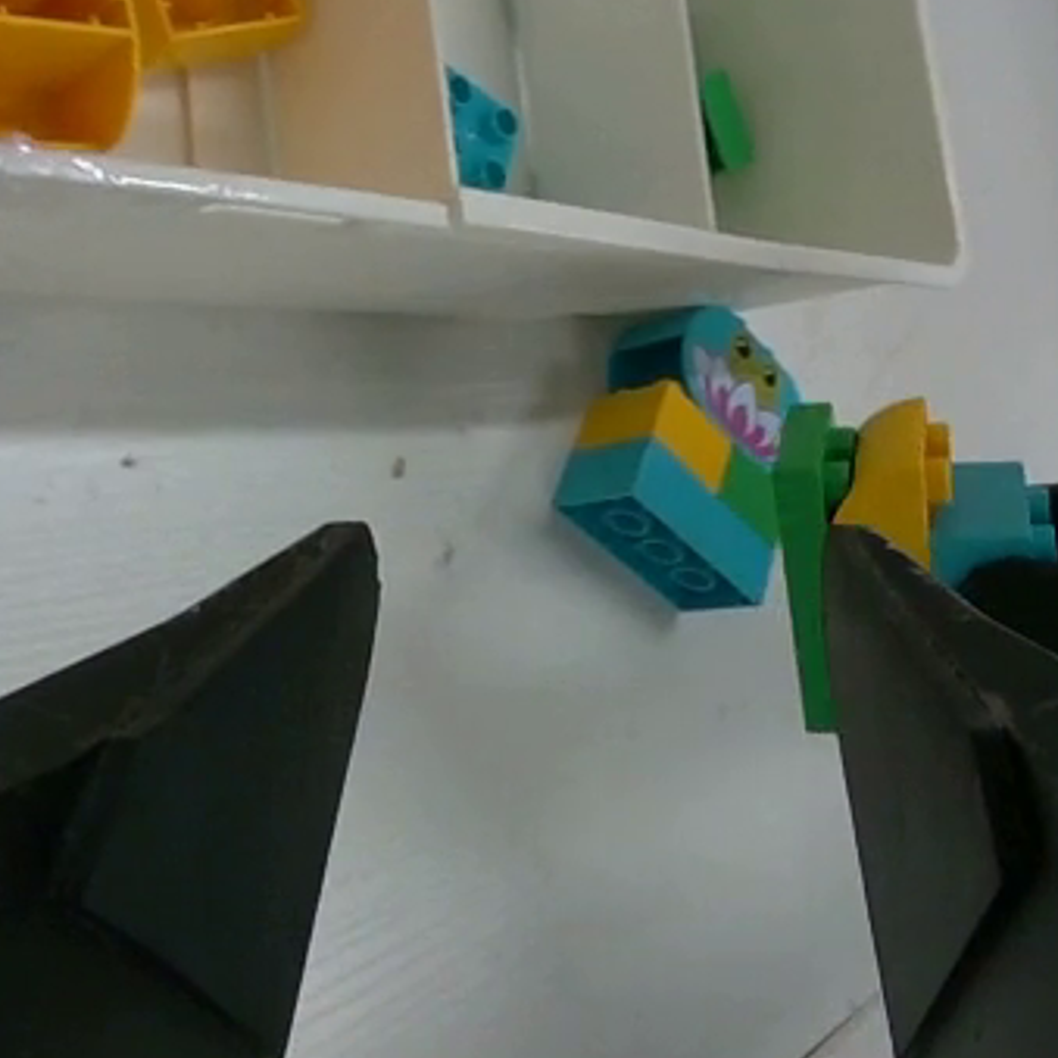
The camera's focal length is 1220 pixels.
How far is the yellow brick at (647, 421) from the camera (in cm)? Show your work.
Real span ≈ 4.2 cm
Opposite edges: (594, 404), (731, 448)
Apparent span = √((731 - 594)² + (448 - 404)²) = 144 px
Depth = focal length · real span / apparent span = 1220 · 4.2 / 144 = 35.6 cm
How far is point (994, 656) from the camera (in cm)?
9.9
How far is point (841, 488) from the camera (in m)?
0.24
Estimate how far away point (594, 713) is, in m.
0.34
